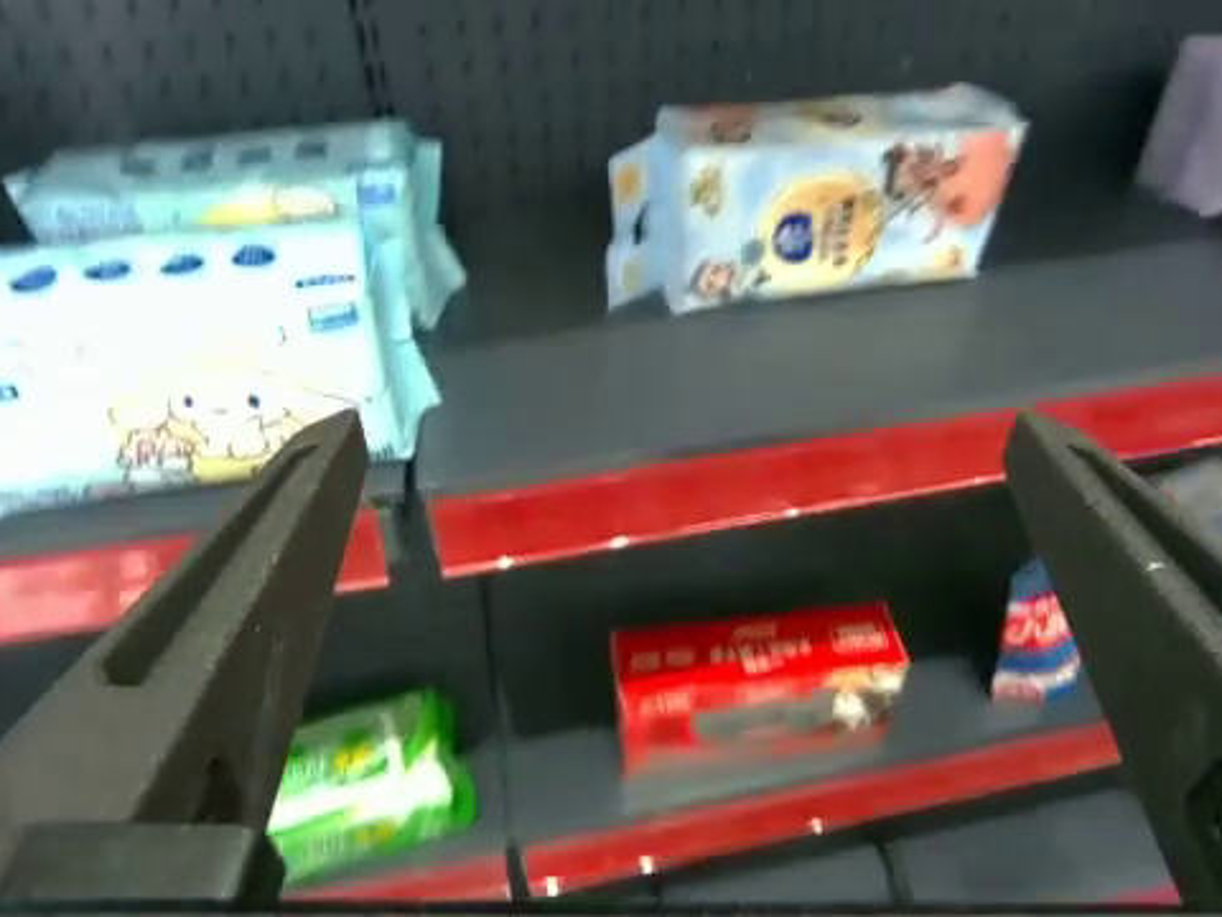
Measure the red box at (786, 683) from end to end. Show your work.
Physical size ≈ 23.7 cm
Edges: (619, 703), (905, 670)
Size in the image = sqrt((905 - 619)^2 + (703 - 670)^2) = 288 px
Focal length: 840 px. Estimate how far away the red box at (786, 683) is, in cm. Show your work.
Distance from the camera = focal length * physical size / size in the image = 840 * 23.7 / 288 = 69.1 cm
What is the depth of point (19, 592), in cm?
41.2
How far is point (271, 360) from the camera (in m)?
0.385
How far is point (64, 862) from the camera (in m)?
0.061
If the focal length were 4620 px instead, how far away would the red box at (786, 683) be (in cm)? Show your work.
Distance from the camera = focal length * physical size / size in the image = 4620 * 23.7 / 288 = 380.2 cm
